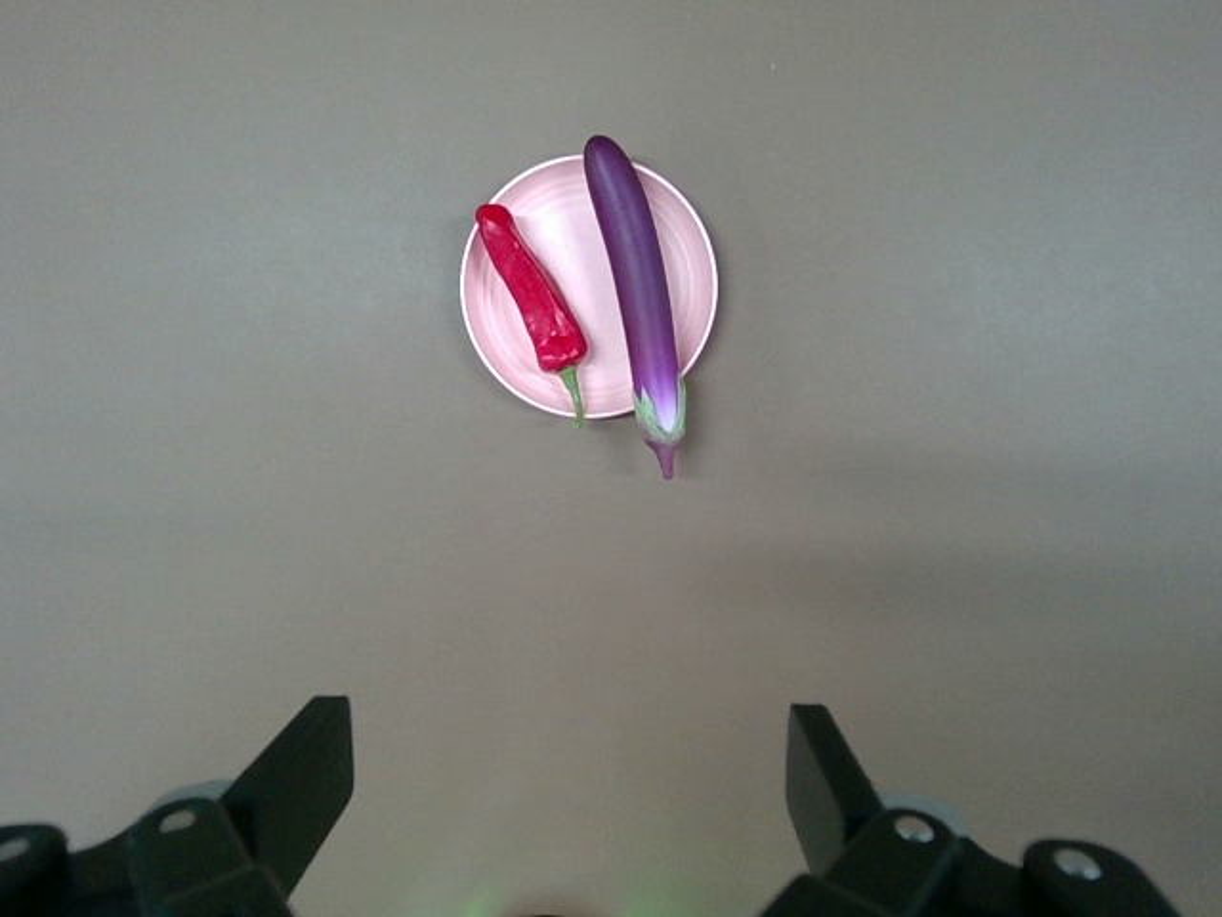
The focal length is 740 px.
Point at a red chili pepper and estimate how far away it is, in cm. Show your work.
Position in the image: (558, 339)
Opposite edges: (495, 204), (580, 392)
Size in the image = sqrt((580 - 495)^2 + (392 - 204)^2) = 206 px
Physical size ≈ 15.4 cm
Distance = focal length * physical size / size in the image = 740 * 15.4 / 206 = 55.3 cm
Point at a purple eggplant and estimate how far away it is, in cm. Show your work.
Position in the image: (621, 205)
Opposite edges: (607, 137), (673, 451)
Size in the image = sqrt((673 - 607)^2 + (451 - 137)^2) = 321 px
Physical size ≈ 23.2 cm
Distance = focal length * physical size / size in the image = 740 * 23.2 / 321 = 53.5 cm
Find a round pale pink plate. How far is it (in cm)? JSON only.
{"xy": [548, 205], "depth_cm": 58.0}
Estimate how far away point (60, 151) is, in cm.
59.3
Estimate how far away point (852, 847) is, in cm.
10.4
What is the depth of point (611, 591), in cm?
63.2
